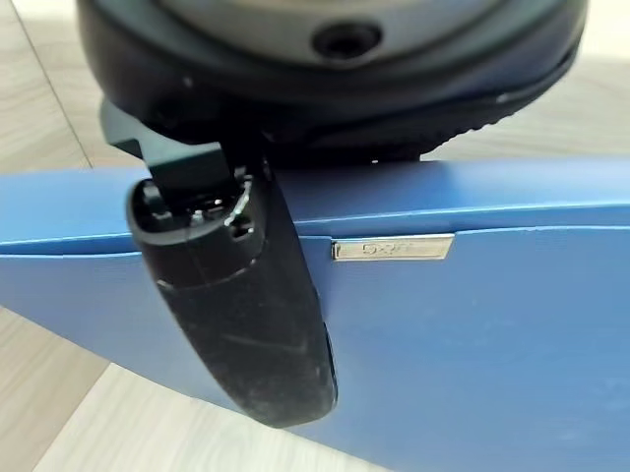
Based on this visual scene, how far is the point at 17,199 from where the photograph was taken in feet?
0.364

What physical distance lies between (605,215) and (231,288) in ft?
0.281

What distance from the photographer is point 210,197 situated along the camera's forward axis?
0.060 meters

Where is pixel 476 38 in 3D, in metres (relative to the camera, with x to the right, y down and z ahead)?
(0.024, -0.031, 0.044)

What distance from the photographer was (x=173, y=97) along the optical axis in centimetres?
5.2

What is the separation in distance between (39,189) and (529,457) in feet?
0.865

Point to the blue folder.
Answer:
(472, 334)

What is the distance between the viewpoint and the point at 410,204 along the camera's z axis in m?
0.073

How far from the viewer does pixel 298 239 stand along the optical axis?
7.2cm

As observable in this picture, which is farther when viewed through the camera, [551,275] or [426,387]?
[426,387]

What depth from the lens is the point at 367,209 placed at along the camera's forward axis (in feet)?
0.242

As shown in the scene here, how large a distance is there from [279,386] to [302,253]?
3.9 centimetres

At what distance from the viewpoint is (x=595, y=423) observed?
0.128 metres

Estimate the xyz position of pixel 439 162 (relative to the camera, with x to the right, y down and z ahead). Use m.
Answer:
(0.036, -0.024, 0.085)

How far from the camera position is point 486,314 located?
0.307 ft

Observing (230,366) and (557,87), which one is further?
(557,87)

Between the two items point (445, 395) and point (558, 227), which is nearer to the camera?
point (558, 227)

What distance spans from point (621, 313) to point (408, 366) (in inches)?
2.63
